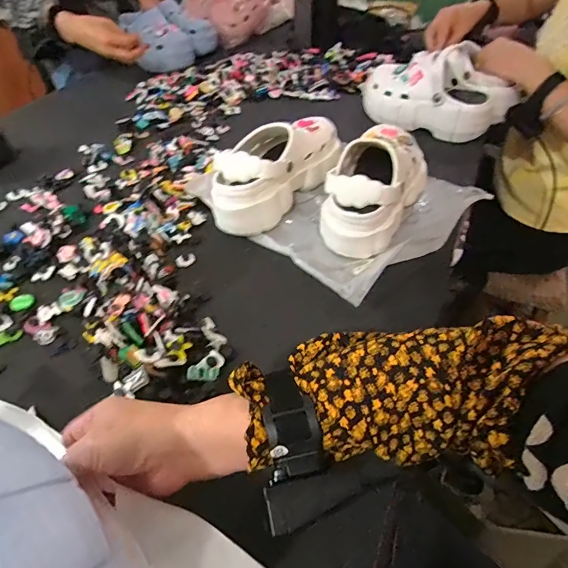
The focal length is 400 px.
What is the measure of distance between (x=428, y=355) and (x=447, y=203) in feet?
1.397

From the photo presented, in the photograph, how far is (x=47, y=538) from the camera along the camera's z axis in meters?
0.153

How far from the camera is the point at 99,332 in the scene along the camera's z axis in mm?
432

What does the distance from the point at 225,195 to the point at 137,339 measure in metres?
0.226

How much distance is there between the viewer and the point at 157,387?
40.9cm

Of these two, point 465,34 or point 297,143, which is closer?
point 297,143

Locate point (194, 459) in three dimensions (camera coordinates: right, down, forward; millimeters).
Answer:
(-60, 119, 269)

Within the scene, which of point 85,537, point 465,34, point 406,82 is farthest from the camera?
point 465,34

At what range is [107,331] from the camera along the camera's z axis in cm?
43.3

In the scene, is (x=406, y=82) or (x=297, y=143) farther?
(x=406, y=82)

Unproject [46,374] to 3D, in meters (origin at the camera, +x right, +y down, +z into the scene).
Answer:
(-0.257, 0.099, 0.433)

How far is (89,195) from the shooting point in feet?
2.153

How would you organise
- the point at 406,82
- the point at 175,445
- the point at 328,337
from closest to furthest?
1. the point at 175,445
2. the point at 328,337
3. the point at 406,82

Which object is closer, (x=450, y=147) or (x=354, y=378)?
(x=354, y=378)

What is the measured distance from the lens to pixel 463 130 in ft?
2.479

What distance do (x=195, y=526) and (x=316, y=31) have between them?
124.6 cm

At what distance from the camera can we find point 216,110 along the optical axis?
34.46 inches

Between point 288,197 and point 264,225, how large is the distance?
64mm

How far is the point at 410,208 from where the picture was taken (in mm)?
600

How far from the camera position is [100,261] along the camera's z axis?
21.12 inches

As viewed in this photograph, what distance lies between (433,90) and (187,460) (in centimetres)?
73.9

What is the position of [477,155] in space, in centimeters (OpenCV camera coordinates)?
(37.1, -24.7, 78.0)

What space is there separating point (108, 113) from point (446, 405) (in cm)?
96.3
